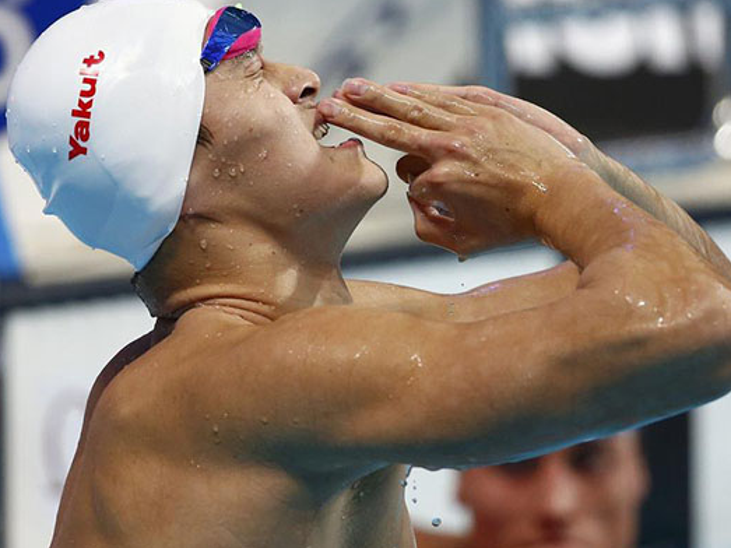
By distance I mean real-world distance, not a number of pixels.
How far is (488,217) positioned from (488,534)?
626 centimetres

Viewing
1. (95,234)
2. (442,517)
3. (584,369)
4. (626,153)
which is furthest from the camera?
(626,153)

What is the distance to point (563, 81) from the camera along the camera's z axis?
14864mm

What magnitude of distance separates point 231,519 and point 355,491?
1.64ft

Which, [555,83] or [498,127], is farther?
[555,83]

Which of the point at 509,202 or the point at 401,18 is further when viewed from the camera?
the point at 401,18

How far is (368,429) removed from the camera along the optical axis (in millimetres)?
4352

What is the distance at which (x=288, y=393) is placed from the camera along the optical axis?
4.41 metres

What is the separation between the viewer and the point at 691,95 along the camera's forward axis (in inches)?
591

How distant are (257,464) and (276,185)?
0.58 meters

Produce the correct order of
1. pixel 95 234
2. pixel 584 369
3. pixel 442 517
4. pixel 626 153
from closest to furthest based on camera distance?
pixel 584 369, pixel 95 234, pixel 442 517, pixel 626 153

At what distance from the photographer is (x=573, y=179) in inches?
184

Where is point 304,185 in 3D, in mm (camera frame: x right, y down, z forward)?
(-92, -133, 5000)

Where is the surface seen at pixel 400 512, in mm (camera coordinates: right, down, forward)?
(57, 387, 5423)

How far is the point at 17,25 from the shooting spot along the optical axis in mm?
12469

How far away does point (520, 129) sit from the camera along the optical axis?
4.81m

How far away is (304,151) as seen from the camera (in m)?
5.02

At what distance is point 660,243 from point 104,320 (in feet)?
23.0

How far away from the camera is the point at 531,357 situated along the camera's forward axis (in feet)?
13.6

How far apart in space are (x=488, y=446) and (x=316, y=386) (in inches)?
10.0

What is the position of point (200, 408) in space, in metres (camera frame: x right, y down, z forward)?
(-0.23, 0.19, 4.59)

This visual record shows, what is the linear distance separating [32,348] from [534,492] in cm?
180
